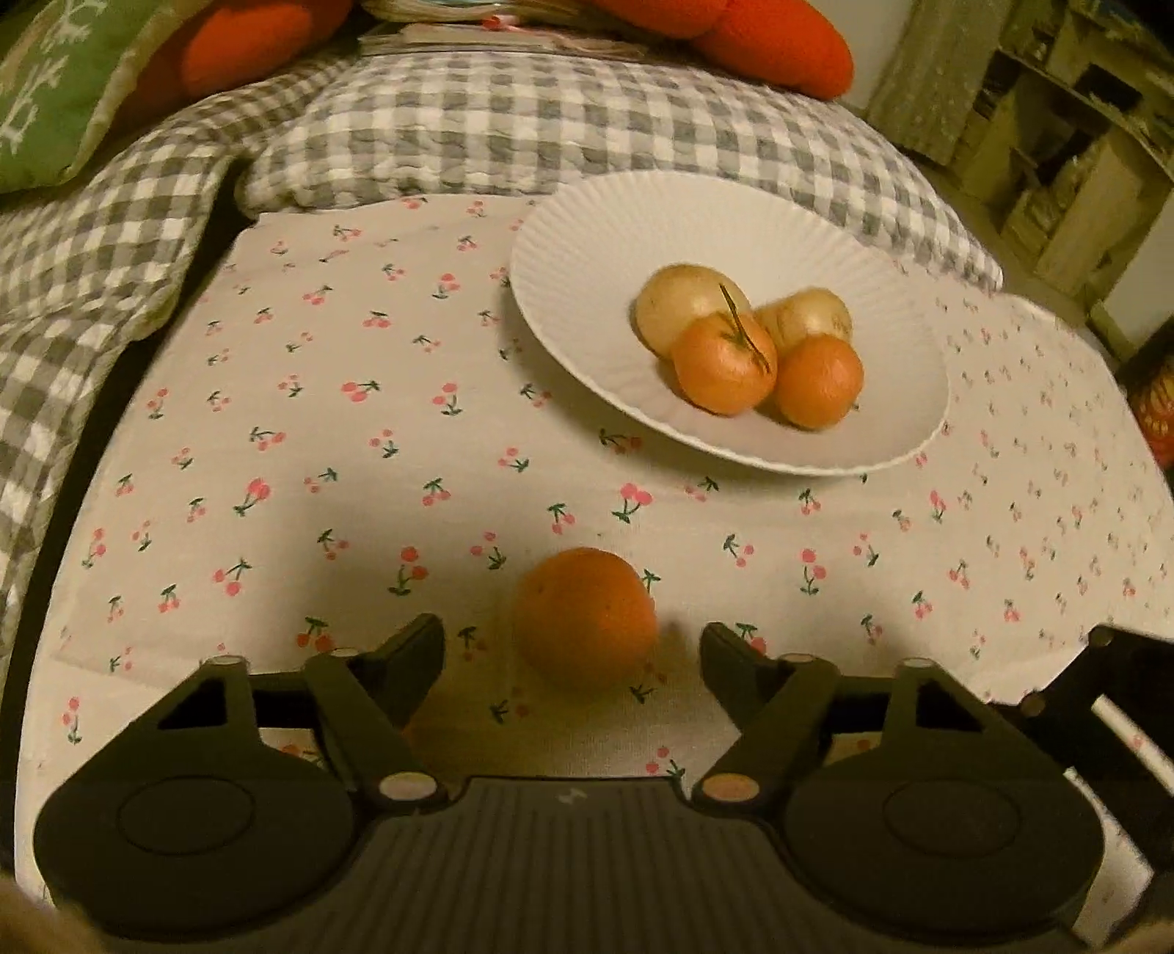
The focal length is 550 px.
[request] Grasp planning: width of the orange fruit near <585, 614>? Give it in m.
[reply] 0.037 m
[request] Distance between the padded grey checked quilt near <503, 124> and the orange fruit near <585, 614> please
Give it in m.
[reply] 0.307 m
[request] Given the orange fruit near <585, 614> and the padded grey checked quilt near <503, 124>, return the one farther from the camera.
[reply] the padded grey checked quilt
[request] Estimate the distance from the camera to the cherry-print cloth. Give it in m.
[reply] 0.210 m
